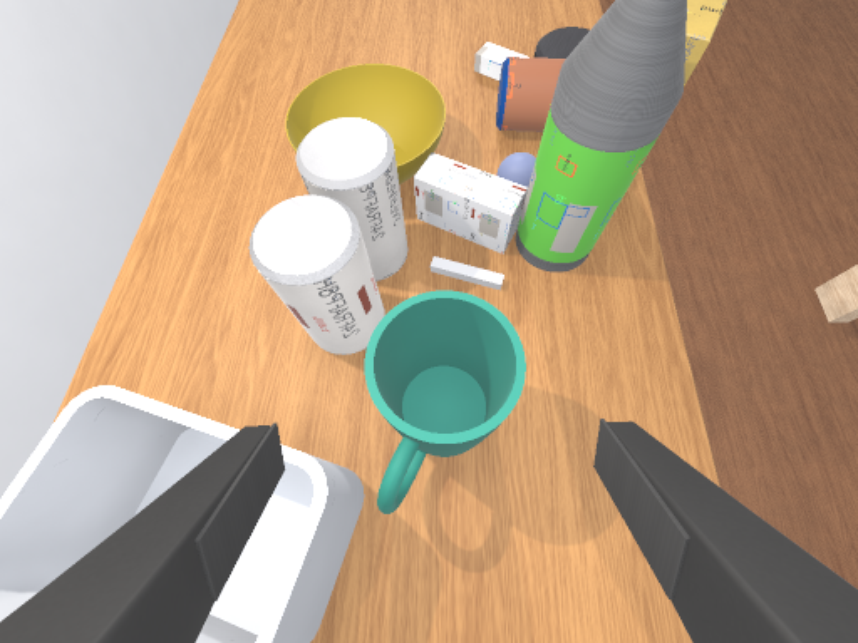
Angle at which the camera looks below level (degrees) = 65
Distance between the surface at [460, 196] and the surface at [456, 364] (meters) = 0.139
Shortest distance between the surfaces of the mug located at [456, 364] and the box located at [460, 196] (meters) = 0.114
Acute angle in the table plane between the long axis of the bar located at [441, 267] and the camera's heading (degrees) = 67
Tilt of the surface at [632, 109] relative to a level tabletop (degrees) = 64
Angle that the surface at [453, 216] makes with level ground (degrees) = 90
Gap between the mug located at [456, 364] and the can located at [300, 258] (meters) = 0.038
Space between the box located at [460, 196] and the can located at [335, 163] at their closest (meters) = 0.024
